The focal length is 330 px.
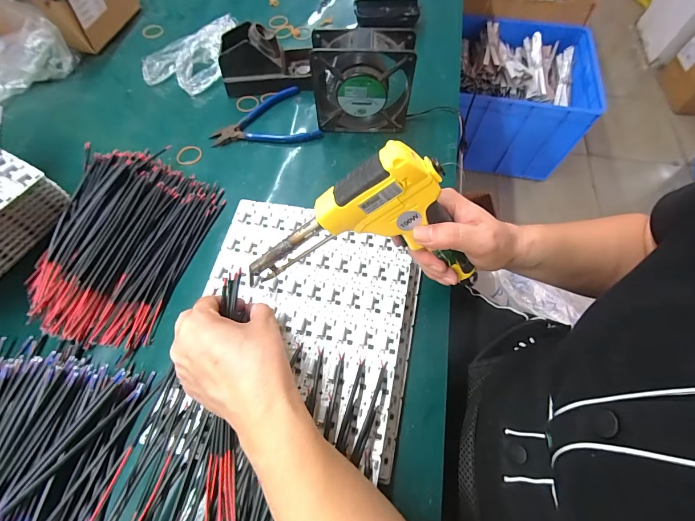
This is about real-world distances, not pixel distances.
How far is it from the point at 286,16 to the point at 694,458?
770 mm

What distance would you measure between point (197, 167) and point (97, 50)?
34.3 centimetres

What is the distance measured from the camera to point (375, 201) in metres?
0.231

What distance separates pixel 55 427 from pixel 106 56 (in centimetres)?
60.1

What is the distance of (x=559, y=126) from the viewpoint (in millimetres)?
1202

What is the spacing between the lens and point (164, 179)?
1.336ft

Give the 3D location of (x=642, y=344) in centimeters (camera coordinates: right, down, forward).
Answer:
(16.4, 4.7, 18.1)

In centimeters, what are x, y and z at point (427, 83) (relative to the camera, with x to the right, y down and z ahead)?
(12.5, -27.5, 50.6)

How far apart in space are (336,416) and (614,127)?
232.6 centimetres

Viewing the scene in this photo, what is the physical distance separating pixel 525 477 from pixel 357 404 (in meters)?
0.142

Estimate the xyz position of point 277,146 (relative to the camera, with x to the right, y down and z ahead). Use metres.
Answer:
(-0.099, -0.161, 0.461)

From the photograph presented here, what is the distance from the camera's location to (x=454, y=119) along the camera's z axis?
46.4cm

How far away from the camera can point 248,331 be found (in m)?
0.236

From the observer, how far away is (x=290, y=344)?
0.300m

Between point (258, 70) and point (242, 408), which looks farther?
point (258, 70)

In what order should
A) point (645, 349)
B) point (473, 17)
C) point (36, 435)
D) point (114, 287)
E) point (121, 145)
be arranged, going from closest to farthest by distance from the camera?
point (645, 349) → point (36, 435) → point (114, 287) → point (121, 145) → point (473, 17)

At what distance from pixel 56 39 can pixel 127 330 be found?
49.7 centimetres

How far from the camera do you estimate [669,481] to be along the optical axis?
0.143 m

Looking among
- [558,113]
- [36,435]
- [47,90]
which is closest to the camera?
[36,435]

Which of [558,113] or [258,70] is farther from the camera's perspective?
[558,113]

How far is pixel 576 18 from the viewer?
133.8 centimetres

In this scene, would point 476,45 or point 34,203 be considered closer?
point 34,203

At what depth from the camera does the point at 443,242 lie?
24.4 centimetres
